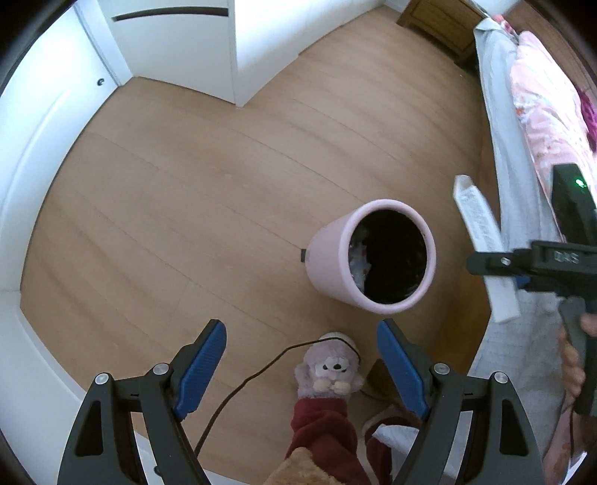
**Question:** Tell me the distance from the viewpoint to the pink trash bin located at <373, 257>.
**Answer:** Roughly 50.4 cm

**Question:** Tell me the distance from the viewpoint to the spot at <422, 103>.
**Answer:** Roughly 65.3 cm

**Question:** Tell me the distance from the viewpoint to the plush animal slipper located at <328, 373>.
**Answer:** Roughly 45.9 cm

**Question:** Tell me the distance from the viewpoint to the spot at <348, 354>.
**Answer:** Roughly 48.4 cm

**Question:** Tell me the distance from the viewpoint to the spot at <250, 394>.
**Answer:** Roughly 50.1 cm

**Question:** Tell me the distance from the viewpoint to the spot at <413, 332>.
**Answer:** Roughly 57.8 cm

